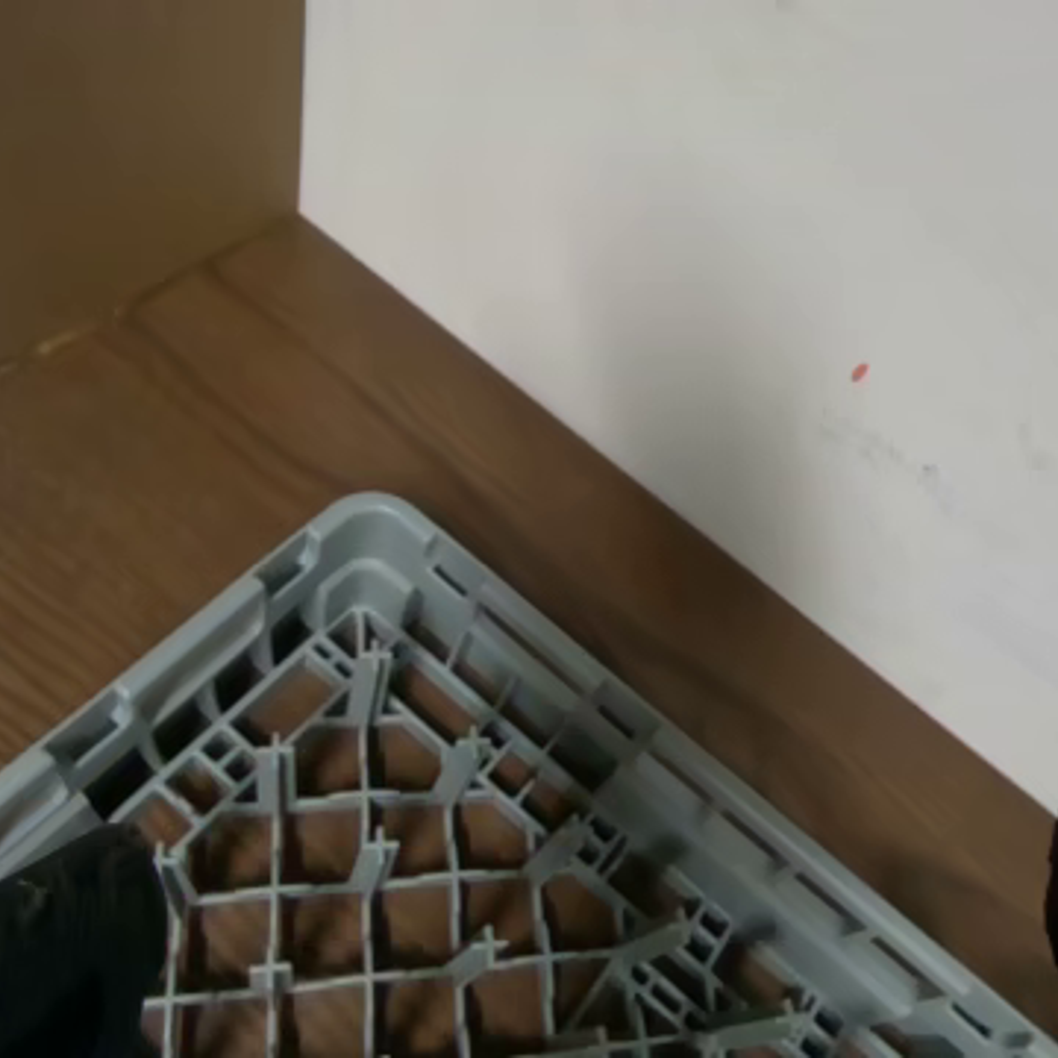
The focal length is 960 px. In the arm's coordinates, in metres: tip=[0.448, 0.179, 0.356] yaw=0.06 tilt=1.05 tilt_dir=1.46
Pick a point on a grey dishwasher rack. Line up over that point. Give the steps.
Grey dishwasher rack: pixel (383, 545)
Going straight down, the gripper lands: below the picture
Error right in the picture ≈ -0.011 m
Error up in the picture ≈ 0.205 m
Picture right, in the arm's axes = (cos(yaw), sin(yaw)) = (cos(0.06), sin(0.06)) = (0.998, 0.060)
Picture up, in the arm's axes = (-sin(yaw), cos(yaw)) = (-0.060, 0.998)
Move = error right * picture right + error up * picture up = -0.011 * (0.998, 0.060) + 0.205 * (-0.060, 0.998) = (-0.023, 0.204) m
New position = tip + move = (0.448, 0.179) + (-0.023, 0.204) = (0.425, 0.383) m
Length of the move = sqrt((-0.023)^2 + 0.204^2) = 0.205 m
Lined up before the move (within 0.02 m)? 0.205 >= 0.02, so no
